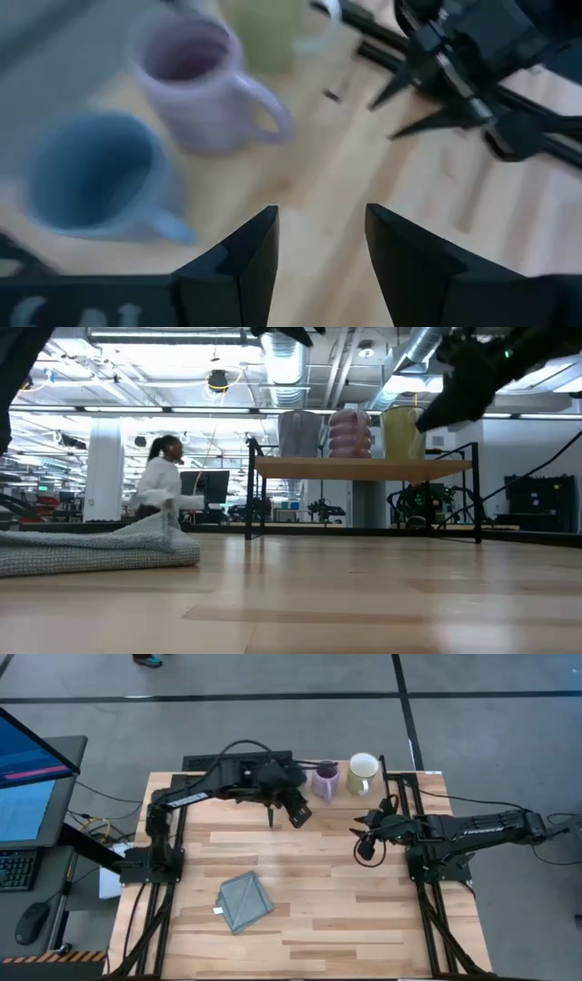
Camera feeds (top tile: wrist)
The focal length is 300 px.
approach-axis distance from fingertips to the blue mug at (91, 177) ... 193 millimetres
the blue mug at (91, 177) left-right offset relative to the gripper ... 228 millimetres to the left
left-right and up-down from the gripper axis to the purple mug at (197, 87) ... 77 millimetres to the left / 38 millimetres up
the purple mug at (197, 87) range from camera ... 200 millimetres
